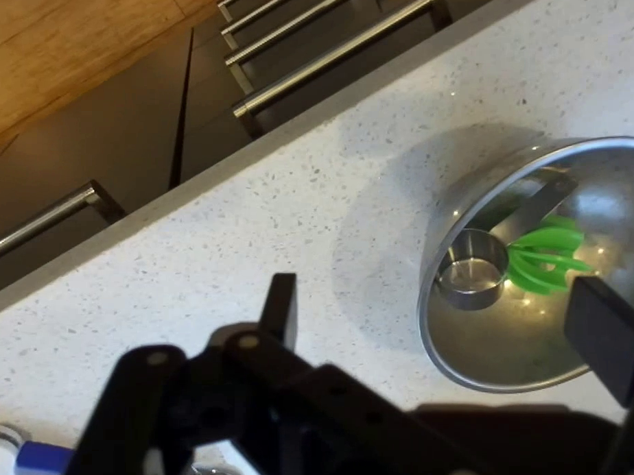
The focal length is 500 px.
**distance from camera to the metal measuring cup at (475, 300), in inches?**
13.7 in

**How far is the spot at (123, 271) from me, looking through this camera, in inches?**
13.3 in

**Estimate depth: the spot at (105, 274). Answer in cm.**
33.7 cm

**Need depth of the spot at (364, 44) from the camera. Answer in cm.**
36.2 cm

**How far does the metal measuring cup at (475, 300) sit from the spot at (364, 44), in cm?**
19.9 cm

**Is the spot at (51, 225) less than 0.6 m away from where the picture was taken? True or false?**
True

